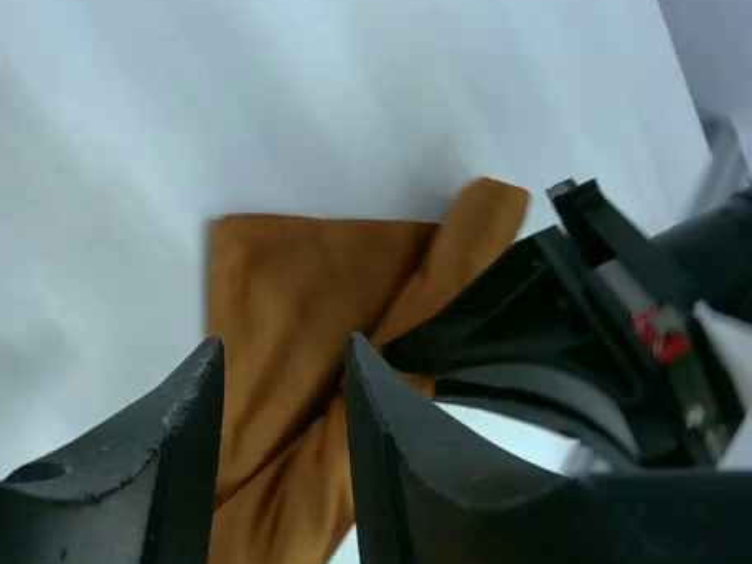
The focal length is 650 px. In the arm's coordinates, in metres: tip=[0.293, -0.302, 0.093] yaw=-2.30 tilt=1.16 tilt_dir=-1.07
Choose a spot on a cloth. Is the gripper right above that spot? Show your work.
Cloth: at (297, 282)
Going straight down, the gripper lands at: (126, 359)
Gap right in the picture ~ 0.075 m
Gap up in the picture ~ 0.032 m
Picture right, in the arm's axes = (cos(yaw), sin(yaw)) = (cos(-2.30), sin(-2.30)) = (-0.666, -0.746)
Picture up, in the arm's axes = (-sin(yaw), cos(yaw)) = (0.746, -0.666)
Move = gap right * picture right + gap up * picture up = 0.075 * (-0.666, -0.746) + 0.032 * (0.746, -0.666) = (-0.026, -0.077) m
Goal = tip + move = (0.293, -0.302) + (-0.026, -0.077) = (0.267, -0.379) m
Length of the move = sqrt((-0.026)**2 + (-0.077)**2) = 0.081 m
Lined up (within 0.02 m)? 0.081 >= 0.02, so no
